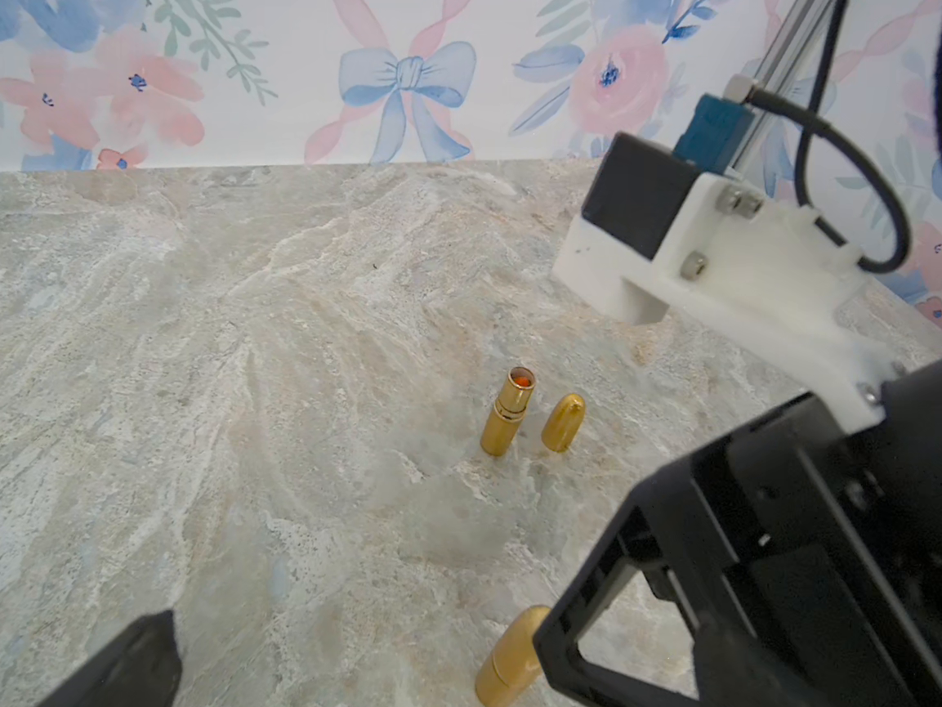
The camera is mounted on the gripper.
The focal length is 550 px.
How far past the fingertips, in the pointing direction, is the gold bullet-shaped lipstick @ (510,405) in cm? 19.9
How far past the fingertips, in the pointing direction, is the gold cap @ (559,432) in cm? 21.9
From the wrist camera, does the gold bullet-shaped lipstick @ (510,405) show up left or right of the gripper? right
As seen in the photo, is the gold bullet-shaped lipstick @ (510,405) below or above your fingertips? above
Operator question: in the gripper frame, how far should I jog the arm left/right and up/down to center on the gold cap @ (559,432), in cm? right by 7.7; down by 12.8
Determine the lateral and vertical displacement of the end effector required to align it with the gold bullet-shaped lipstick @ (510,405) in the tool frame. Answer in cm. right by 4.2; down by 9.5
